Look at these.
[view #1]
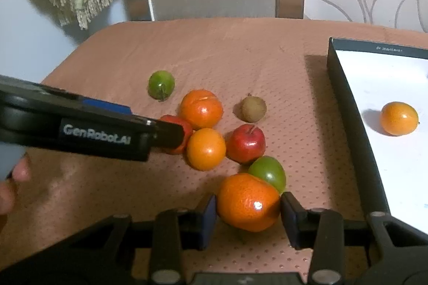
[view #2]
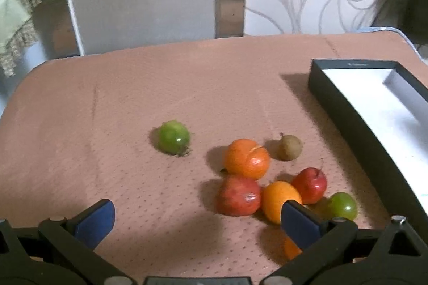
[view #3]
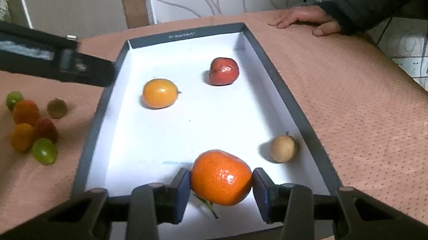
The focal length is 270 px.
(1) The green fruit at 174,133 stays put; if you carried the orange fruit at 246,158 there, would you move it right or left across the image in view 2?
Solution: left
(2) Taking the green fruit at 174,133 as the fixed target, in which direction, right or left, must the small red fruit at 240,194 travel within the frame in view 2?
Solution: left
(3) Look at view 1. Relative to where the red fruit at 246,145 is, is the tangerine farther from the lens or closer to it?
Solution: closer
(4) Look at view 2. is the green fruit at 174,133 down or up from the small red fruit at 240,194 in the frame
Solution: up
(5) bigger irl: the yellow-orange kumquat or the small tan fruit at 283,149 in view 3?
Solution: the yellow-orange kumquat
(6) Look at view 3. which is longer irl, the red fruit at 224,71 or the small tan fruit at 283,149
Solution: the red fruit
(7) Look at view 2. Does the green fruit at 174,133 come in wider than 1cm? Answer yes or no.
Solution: yes
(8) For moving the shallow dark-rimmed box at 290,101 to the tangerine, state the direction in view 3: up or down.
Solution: down
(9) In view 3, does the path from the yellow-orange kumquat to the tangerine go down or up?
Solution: down
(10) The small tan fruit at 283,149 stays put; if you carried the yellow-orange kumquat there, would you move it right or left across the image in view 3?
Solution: right
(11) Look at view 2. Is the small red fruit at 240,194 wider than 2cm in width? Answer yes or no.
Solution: yes
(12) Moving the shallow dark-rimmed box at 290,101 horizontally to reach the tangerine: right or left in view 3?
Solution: left
